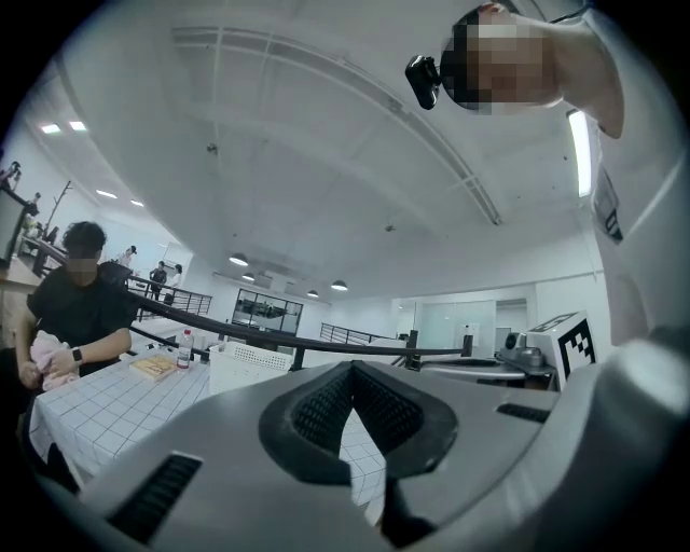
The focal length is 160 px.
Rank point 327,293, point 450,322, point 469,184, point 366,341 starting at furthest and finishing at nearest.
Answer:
point 327,293 > point 366,341 > point 450,322 > point 469,184

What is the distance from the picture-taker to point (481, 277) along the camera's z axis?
2610 mm

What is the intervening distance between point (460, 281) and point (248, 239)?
6402 mm

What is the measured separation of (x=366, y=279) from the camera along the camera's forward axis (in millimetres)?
5465

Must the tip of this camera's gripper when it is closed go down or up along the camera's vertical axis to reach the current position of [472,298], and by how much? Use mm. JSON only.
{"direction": "down", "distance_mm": 569}

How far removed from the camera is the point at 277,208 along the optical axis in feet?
11.829

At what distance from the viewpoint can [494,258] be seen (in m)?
2.433

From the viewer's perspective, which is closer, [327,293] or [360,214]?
[360,214]

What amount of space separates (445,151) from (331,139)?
1.575 meters

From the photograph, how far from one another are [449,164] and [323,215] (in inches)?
107.24

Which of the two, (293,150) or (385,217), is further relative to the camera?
(385,217)

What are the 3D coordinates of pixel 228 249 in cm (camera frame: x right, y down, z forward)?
(-497.3, -112.4, 589.6)

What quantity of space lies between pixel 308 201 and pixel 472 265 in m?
3.688

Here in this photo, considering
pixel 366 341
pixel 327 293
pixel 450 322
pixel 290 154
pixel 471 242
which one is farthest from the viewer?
pixel 327 293

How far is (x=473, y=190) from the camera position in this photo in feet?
6.390

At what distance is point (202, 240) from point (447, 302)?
7852 mm

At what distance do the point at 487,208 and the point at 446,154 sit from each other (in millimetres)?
1335

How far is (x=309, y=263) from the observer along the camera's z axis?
6.271m

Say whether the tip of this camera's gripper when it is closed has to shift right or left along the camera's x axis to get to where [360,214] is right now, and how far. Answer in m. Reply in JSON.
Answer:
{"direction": "right", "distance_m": 0.306}

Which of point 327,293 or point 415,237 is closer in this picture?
point 415,237

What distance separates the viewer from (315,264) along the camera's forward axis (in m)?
6.248

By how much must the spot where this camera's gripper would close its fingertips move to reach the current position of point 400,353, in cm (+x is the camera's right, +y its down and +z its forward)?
(54.6, 73.5, 141.4)

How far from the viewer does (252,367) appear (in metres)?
0.533

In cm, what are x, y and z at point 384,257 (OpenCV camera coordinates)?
(117.8, -59.4, 492.9)

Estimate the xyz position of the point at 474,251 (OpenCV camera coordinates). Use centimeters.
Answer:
(261.4, -50.0, 277.7)

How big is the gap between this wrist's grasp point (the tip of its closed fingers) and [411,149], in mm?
2693

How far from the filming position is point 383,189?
100.44 inches
